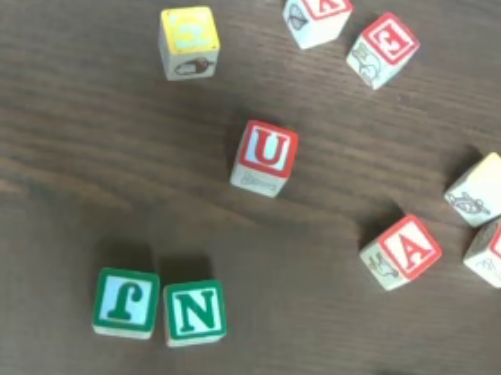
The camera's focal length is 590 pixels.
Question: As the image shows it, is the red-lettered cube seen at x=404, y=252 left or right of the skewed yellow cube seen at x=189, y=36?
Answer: right

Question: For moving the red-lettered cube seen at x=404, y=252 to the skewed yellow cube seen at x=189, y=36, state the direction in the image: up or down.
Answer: up

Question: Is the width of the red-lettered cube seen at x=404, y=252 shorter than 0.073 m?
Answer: yes

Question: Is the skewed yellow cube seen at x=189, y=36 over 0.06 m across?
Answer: no

